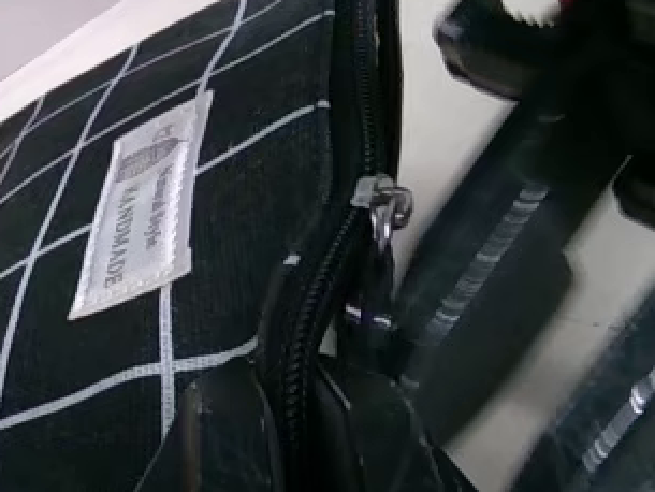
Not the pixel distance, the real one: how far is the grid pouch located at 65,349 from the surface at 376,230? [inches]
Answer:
About 2.3 inches.
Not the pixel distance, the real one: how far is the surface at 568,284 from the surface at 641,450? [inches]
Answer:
About 1.4 inches.
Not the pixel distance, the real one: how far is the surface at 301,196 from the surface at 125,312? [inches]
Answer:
About 1.4 inches.
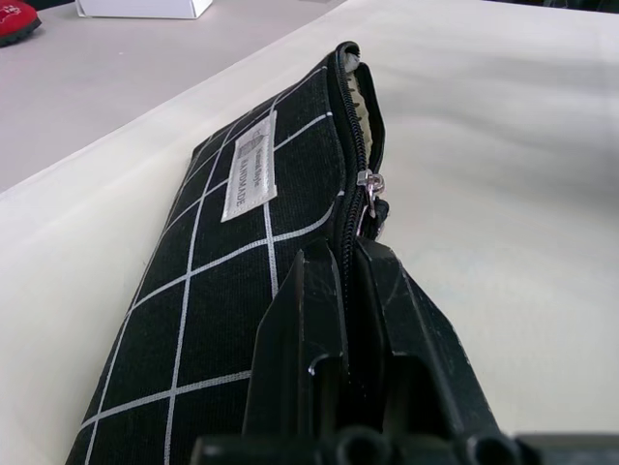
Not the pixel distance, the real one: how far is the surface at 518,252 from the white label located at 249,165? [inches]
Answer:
About 5.9 inches.
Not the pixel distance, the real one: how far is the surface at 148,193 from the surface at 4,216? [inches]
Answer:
About 3.3 inches.
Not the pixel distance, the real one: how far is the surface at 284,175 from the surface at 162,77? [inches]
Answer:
About 12.0 inches.
